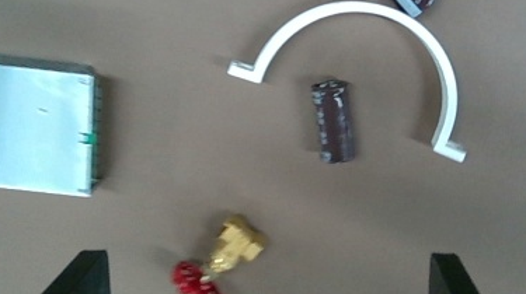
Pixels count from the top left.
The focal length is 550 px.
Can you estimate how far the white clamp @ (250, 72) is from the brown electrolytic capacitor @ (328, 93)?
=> 6.3 centimetres
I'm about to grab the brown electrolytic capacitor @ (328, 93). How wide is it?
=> 2.6 centimetres
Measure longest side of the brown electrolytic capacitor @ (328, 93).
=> 6.7 centimetres
